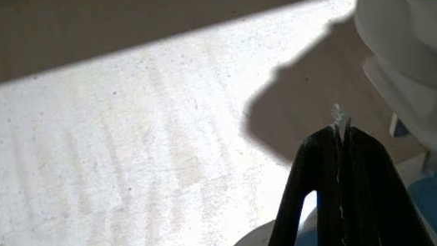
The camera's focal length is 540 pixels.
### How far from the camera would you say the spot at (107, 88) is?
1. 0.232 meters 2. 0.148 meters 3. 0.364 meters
1. 0.232 meters

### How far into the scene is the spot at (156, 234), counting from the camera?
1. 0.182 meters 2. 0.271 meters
1. 0.182 meters

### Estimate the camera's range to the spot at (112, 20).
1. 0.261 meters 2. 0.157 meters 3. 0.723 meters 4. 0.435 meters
1. 0.261 meters

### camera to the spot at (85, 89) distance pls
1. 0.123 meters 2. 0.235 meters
2. 0.235 meters

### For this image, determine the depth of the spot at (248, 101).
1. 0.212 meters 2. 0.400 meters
1. 0.212 meters

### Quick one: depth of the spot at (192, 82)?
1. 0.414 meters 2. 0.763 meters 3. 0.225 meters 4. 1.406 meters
3. 0.225 meters

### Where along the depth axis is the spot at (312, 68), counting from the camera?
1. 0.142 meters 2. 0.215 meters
2. 0.215 meters

